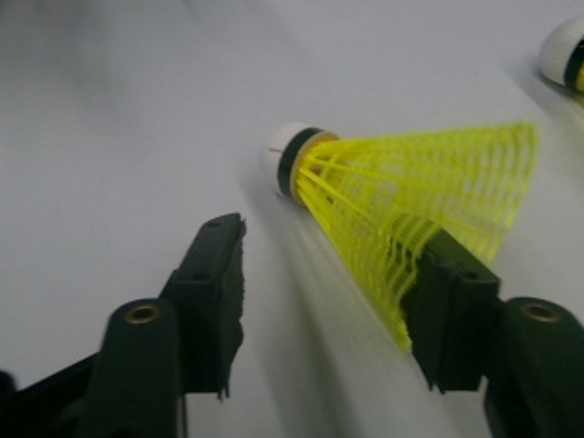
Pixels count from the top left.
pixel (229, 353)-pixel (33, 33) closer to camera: pixel (229, 353)
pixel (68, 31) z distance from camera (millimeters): 204
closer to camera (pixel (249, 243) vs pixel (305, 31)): pixel (249, 243)
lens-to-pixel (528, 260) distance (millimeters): 136
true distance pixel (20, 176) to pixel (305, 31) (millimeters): 147
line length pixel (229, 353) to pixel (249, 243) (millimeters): 65
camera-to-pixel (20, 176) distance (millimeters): 157
